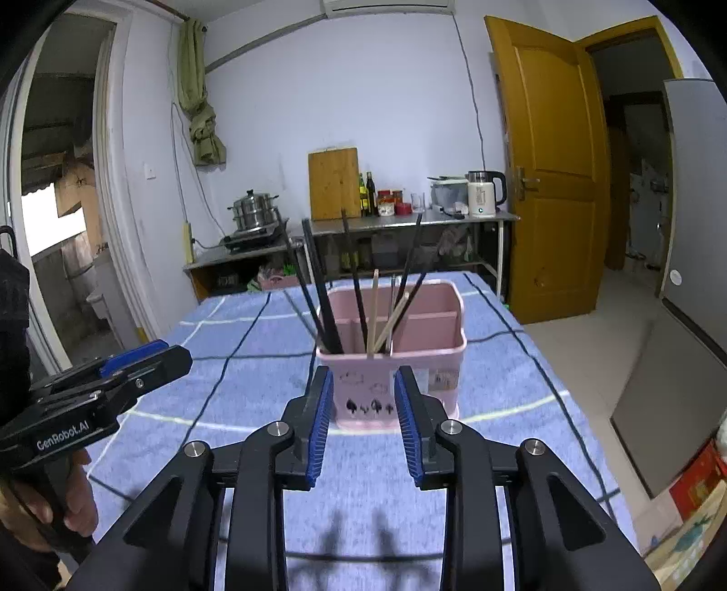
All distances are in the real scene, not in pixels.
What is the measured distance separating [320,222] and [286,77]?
3.414 ft

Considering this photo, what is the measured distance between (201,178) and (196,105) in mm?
517

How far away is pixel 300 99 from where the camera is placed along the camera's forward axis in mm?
1373

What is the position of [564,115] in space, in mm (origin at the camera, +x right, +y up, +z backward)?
(1168, 1095, -994)

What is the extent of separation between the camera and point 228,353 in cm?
48.0

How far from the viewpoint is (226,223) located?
1709mm

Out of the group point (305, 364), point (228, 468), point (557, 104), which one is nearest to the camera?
point (228, 468)

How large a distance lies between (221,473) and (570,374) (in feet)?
5.17

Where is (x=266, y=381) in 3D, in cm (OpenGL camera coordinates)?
(-14.4, -11.6, -40.1)

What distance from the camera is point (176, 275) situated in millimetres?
1285

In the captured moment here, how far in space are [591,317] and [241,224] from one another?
2388mm

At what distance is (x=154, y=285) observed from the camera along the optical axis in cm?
113.6

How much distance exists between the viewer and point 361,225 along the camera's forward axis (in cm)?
136.8

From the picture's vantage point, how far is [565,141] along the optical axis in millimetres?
1069

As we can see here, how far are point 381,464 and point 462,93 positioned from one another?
1.92 m

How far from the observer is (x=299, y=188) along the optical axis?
5.364 feet

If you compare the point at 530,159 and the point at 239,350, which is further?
the point at 530,159

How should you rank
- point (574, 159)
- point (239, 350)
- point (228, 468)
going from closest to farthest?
point (228, 468)
point (239, 350)
point (574, 159)

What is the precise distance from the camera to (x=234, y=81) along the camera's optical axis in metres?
1.27

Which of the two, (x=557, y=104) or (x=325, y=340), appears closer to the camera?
(x=325, y=340)

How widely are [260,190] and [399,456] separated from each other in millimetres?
1790

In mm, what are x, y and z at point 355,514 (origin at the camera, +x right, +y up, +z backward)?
(-6, -193, -206)

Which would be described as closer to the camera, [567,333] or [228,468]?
[228,468]
